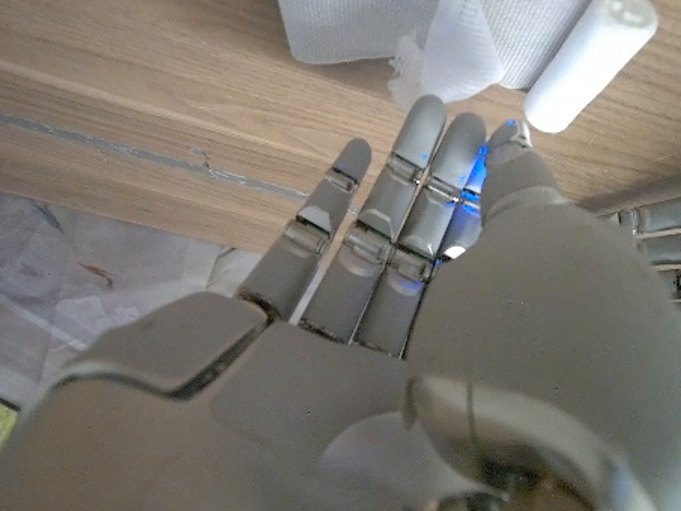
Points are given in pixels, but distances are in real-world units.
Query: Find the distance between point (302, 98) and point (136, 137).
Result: My estimate is 18.5 centimetres.
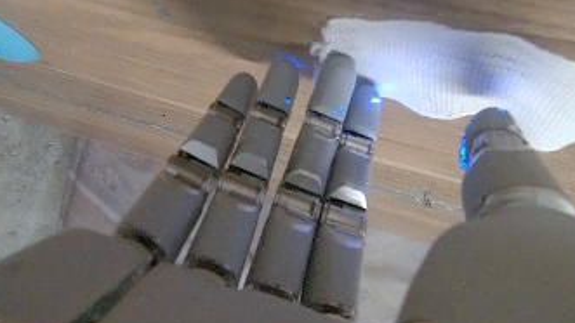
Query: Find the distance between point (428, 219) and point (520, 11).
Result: My estimate is 31.8 centimetres.
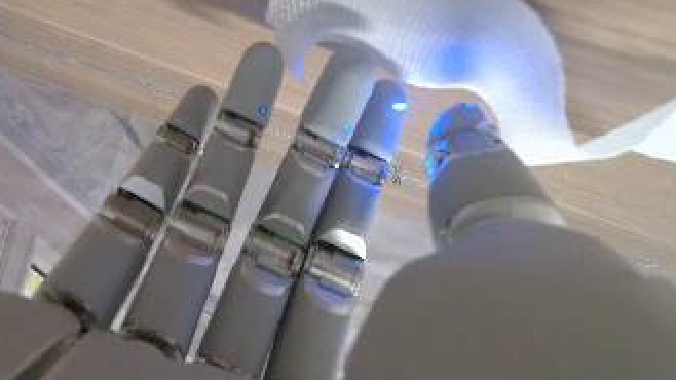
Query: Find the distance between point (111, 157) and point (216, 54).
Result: My estimate is 45.0 centimetres.
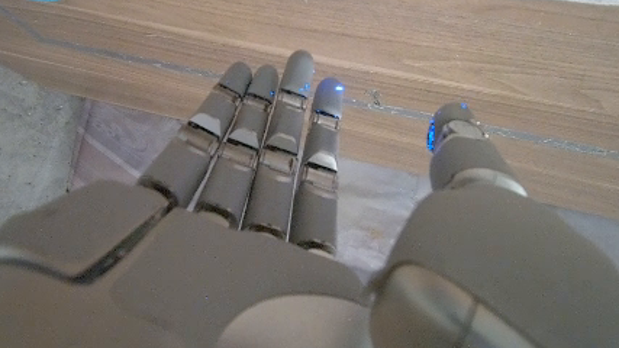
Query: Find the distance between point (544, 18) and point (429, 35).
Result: My estimate is 6.1 centimetres.
